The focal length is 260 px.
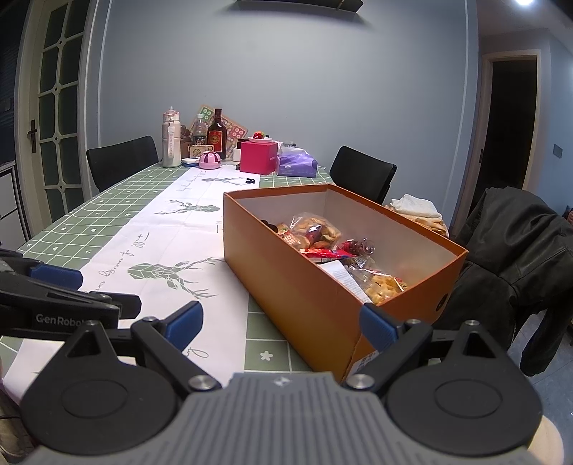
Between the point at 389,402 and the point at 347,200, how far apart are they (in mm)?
437

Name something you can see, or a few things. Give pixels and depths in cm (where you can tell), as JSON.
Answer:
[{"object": "orange cardboard box", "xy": [304, 290], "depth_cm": 24.5}, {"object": "dark jacket", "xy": [519, 257]}]

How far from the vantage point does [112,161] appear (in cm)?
86.7

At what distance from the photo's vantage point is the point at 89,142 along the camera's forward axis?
1.19 metres

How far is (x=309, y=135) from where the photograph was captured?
1.23 metres

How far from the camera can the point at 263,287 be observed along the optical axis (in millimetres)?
322

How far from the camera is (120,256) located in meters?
0.41

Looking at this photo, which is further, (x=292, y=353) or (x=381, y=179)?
(x=381, y=179)

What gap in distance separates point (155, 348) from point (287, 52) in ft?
4.42

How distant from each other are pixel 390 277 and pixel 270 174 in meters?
0.76

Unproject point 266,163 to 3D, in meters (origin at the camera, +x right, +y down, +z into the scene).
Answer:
(-0.060, -0.294, 0.980)

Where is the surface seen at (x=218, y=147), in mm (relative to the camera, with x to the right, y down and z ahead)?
(-309, -455, 1208)

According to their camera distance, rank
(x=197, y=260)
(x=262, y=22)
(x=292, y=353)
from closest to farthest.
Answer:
1. (x=292, y=353)
2. (x=197, y=260)
3. (x=262, y=22)

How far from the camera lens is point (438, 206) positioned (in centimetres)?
139.4

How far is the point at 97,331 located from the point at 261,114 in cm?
128.6

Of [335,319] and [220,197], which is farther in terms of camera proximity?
[220,197]

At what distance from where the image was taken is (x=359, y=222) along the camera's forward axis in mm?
448

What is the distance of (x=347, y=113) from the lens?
3.867 feet
